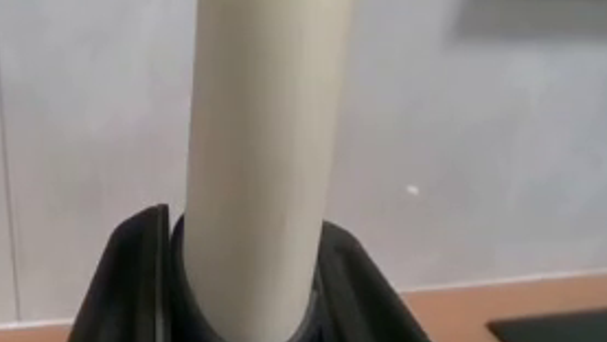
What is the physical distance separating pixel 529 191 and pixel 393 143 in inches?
8.36

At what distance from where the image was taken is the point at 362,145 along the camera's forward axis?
0.768 m

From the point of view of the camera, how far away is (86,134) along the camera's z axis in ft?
2.124

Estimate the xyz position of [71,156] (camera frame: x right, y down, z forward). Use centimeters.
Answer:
(-21.9, -1.5, 65.2)

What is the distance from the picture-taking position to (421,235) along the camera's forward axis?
86.6cm

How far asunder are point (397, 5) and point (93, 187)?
33.5 centimetres

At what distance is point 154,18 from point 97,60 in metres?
0.061

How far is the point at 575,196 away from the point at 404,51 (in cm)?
33.9

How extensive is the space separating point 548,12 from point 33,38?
1.651 ft

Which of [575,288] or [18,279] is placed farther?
[575,288]

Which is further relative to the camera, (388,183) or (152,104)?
(388,183)

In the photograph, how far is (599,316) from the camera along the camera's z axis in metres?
0.891

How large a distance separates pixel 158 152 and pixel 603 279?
2.106ft

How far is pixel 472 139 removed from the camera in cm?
81.9

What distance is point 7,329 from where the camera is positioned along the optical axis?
25.93 inches

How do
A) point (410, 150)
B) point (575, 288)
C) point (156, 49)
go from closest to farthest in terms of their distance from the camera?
point (156, 49) < point (410, 150) < point (575, 288)

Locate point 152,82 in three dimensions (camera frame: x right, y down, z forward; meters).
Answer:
(-0.139, -0.081, 0.648)

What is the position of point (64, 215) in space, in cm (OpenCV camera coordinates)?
(-23.6, 4.3, 67.6)

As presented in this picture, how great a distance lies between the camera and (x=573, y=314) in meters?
0.887

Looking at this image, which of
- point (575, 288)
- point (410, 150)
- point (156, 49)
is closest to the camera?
point (156, 49)

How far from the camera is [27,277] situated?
2.281 feet

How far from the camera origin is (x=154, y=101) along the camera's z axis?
0.658 meters
